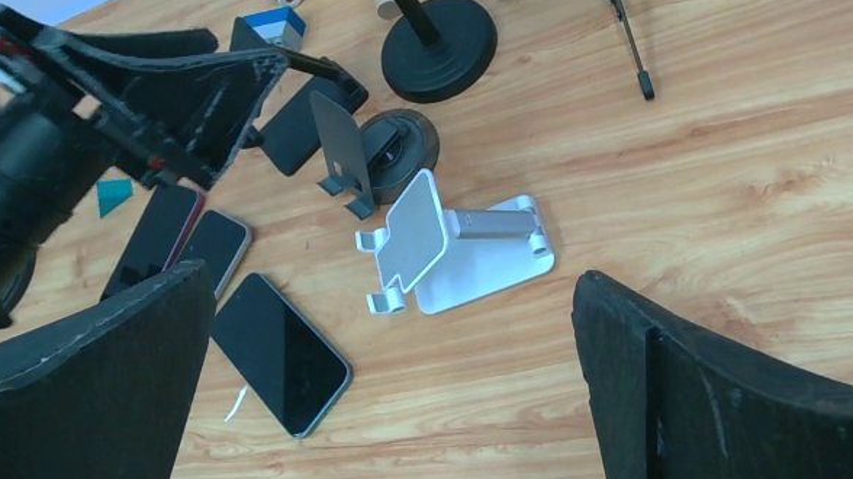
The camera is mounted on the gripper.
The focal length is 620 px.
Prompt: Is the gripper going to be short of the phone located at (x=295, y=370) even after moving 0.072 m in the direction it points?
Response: yes

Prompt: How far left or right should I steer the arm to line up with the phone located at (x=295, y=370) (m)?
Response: left by 0.091 m

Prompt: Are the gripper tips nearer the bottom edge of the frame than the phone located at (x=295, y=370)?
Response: no

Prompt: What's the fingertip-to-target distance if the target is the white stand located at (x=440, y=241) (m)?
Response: 0.244 m

